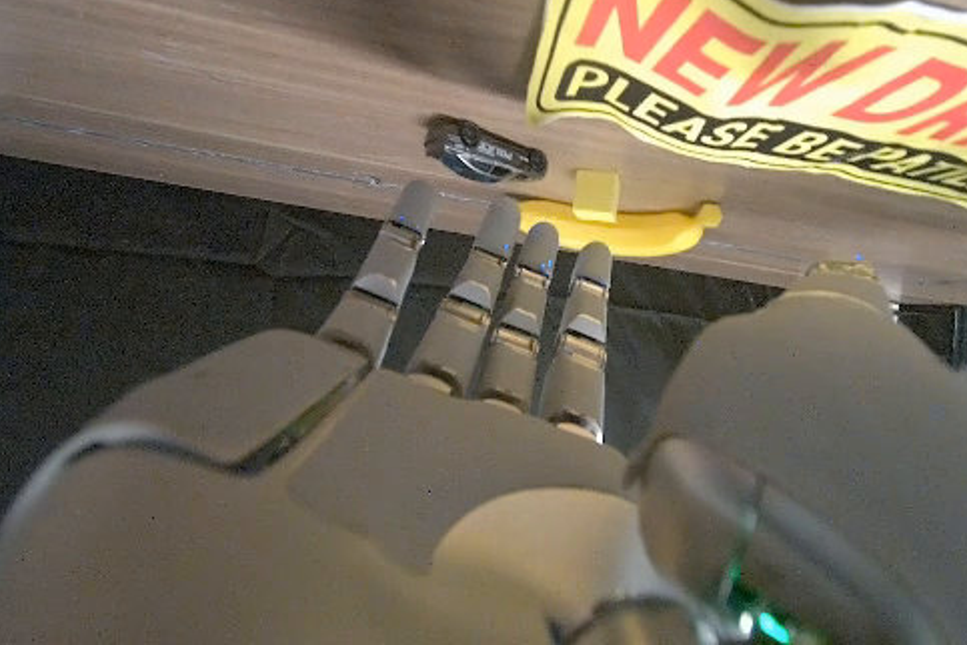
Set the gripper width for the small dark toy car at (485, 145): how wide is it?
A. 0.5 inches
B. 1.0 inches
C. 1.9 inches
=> B
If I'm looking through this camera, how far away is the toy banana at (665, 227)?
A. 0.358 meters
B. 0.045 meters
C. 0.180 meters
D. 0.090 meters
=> A
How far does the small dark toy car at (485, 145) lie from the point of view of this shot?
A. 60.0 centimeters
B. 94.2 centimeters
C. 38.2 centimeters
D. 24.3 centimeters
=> D
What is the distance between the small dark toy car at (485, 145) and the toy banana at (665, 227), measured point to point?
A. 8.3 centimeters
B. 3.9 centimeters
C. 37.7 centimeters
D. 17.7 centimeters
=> D
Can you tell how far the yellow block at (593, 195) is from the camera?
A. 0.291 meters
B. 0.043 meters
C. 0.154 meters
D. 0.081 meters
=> A
